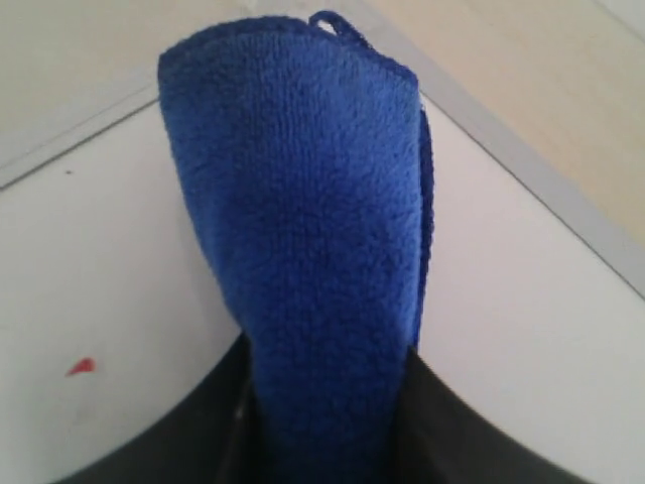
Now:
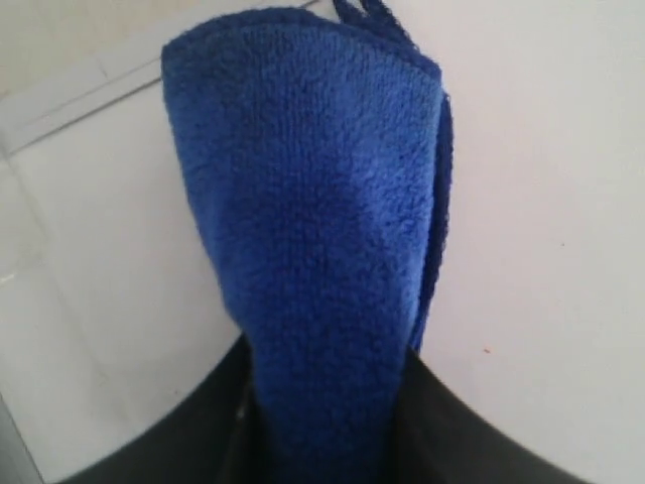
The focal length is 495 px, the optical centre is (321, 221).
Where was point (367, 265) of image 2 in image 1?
moved
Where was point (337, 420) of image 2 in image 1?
moved
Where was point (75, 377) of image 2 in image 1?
out of view
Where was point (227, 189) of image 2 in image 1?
moved
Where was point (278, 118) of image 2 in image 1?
moved
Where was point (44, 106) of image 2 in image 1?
out of view
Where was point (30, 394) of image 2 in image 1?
out of view
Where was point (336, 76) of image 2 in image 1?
moved
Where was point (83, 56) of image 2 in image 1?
out of view
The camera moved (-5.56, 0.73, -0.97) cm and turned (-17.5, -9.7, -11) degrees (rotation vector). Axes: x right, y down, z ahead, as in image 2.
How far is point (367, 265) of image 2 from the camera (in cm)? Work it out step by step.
Match in image 1: it moved, so can't triangulate
Estimated depth ≈ 9.0 cm
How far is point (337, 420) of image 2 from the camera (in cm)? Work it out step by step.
Match in image 1: it moved, so can't triangulate
Estimated depth ≈ 8.6 cm
